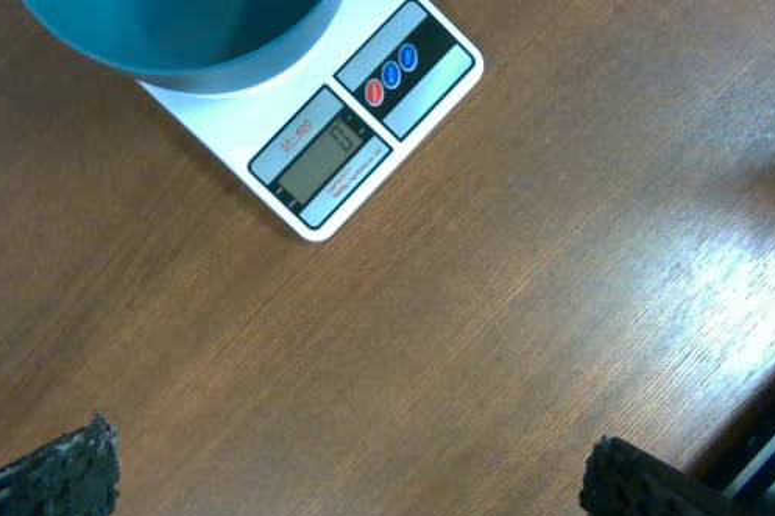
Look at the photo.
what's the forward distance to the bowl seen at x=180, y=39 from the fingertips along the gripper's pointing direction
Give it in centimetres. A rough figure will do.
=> ~27cm.
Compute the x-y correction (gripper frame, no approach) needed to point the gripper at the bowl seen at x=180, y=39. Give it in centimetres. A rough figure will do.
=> 11cm left, 7cm up.
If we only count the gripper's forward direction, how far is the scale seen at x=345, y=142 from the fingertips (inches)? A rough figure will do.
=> ~9in.
